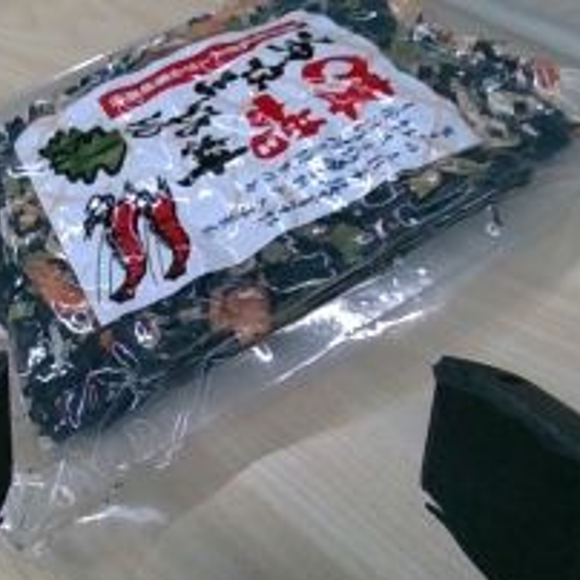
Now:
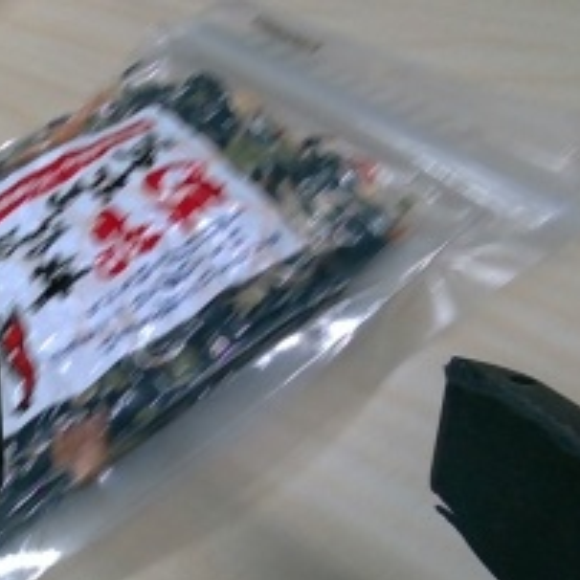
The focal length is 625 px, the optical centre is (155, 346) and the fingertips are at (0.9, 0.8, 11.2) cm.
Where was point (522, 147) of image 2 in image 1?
out of view
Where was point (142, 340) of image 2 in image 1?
[306, 217]
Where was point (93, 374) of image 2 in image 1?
[252, 247]
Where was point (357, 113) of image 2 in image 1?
[531, 21]
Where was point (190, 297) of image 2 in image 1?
[359, 179]
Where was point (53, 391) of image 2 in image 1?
[207, 261]
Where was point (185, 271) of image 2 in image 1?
[351, 155]
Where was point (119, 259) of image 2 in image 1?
[277, 142]
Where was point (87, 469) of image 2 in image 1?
[248, 334]
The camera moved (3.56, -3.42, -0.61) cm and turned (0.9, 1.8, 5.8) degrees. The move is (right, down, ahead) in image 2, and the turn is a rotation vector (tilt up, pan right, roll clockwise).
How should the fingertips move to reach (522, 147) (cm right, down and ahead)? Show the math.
Match in image 1: out of view, so can't triangulate
Estimated depth: about 19.3 cm
Right of the camera: about 11.5 cm
Down from the camera: about -6.2 cm
From the fingertips = (right, down, depth) - fingertips = (11.5, -6.2, 19.3) - (0.9, 0.8, 11.2) = (10.6, -7.0, 8.1) cm
Between the fingers? no
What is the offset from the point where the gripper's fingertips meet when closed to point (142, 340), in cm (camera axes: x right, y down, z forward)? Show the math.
Match in image 1: (306, 217)
Lens distortion: small
Without the rotation = (306, 217) rotated by (-0.9, -1.8, -5.8) degrees = (272, 215)
Shift in x = 272 - 142 = 130 px
Pixels from centre = 272 - 155 = 117 px
Depth = (focal length * move right - pixels from centre * move ahead) / shift = (625 * 3.56 - 117 * (-0.61)) / 130 = (2225 - (-71.37)) / 130 = 2296.37 / 130 = 17.7 cm
Right of the camera = (x - centre x) * depth / focal length = (142 - 155) * 17.7 / 625 = -0.4 cm
Down from the camera = (y - centre y) * depth / focal length = (340 - 346) * 17.7 / 625 = -0.2 cm
From the fingertips = (right, down, depth) - fingertips = (-0.4, -0.2, 17.7) - (0.9, 0.8, 11.2) = (-1.3, -1.0, 6.5) cm
Between the fingers? no
